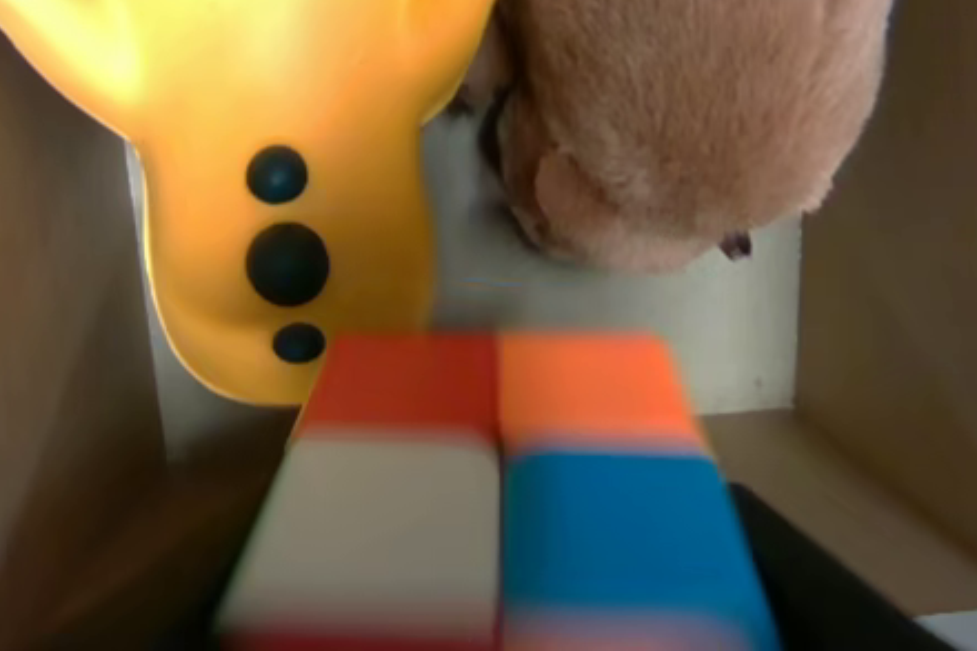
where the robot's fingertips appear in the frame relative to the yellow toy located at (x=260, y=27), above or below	Below
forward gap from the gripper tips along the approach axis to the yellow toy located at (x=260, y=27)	0.056 meters
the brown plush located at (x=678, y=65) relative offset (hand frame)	Right: 0.028 meters / up: 0.049 meters / forward: 0.044 meters
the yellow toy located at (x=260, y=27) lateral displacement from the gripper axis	Left: 0.041 meters
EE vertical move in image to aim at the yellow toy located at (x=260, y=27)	Up
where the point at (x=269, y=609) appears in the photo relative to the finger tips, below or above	Below
